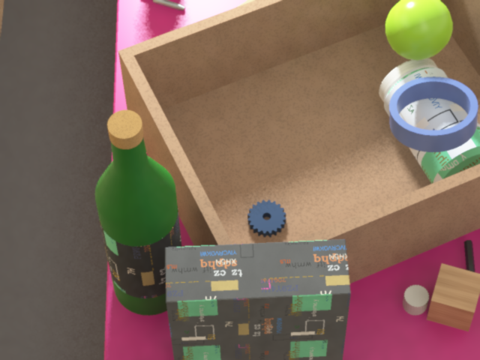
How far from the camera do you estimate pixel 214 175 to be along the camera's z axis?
1483 millimetres

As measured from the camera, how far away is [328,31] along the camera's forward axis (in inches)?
61.02

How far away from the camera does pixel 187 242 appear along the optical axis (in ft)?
4.731

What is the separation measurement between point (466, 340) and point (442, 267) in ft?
0.263

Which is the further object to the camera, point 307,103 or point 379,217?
point 307,103

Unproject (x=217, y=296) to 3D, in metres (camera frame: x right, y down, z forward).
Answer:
(-0.020, 0.104, 1.190)

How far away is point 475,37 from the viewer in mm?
1518

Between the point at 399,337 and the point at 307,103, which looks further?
the point at 307,103

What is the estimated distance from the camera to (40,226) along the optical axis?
8.181ft

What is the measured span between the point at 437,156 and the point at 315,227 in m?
0.151

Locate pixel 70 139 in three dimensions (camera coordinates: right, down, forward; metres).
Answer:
(-0.329, -0.079, 2.595)

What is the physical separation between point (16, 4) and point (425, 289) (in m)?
1.603

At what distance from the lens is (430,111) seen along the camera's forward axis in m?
1.433

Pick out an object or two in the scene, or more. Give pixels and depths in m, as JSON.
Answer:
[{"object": "gear", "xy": [269, 224], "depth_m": 1.438}]

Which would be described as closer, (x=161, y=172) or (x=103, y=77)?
(x=161, y=172)

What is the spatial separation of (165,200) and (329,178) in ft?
0.958

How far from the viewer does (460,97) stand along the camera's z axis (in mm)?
1416

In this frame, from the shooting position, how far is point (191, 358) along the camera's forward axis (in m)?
1.294
